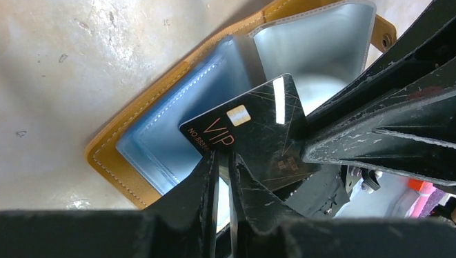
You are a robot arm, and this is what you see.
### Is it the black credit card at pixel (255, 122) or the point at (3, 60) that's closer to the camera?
point at (3, 60)

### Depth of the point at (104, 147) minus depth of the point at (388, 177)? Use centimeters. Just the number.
-41

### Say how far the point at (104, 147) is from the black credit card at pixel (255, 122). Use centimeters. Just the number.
7

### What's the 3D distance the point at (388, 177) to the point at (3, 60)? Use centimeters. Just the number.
56

